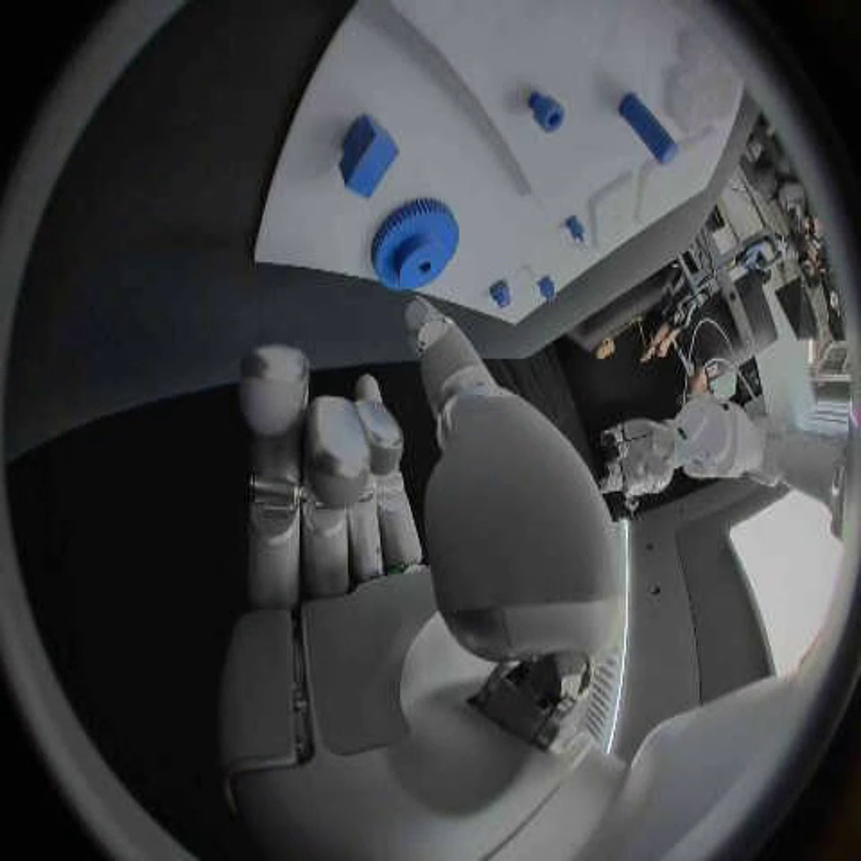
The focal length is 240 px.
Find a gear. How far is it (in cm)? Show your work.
Location: (415, 243)
Edge pixels: (415, 201), (415, 289)
Size in pixels = 289 - 201 = 88 px
Actual size ≈ 4.8 cm
Depth = focal length * actual size / size in pixels = 240 * 4.8 / 88 = 13.1 cm
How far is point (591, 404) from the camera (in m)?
2.401
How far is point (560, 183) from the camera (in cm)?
13.1
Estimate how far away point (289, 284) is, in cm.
13.8
